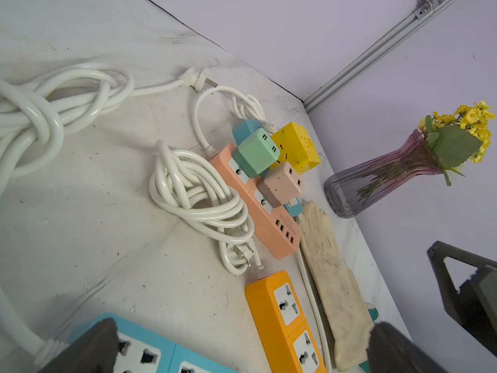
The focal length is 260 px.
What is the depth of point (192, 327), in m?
0.225
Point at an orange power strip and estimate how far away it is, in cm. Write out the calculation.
Position in the image: (277, 229)
Edges: (217, 154), (294, 252)
Size in pixels = √((294 - 217)² + (252 - 154)²) = 125 px
Physical size ≈ 15.5 cm
Depth = focal length · physical size / size in pixels = 260 · 15.5 / 125 = 32.2 cm
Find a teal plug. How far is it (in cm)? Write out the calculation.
Position in the image: (256, 153)
Edges: (240, 166), (272, 140)
Size in pixels = √((272 - 240)² + (166 - 140)²) = 41 px
Physical size ≈ 5.0 cm
Depth = focal length · physical size / size in pixels = 260 · 5.0 / 41 = 31.7 cm
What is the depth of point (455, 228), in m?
0.613
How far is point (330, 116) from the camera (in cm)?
80.0
